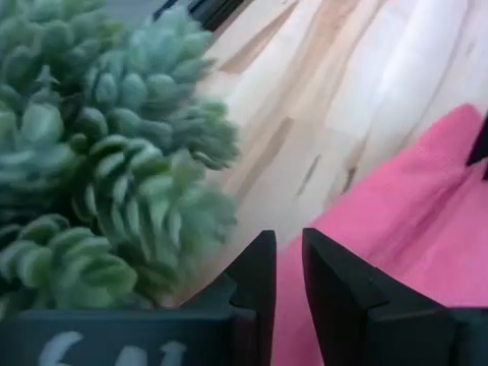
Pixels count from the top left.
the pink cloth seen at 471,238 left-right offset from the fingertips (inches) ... 3 to the right
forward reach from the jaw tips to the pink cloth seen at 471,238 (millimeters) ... 24
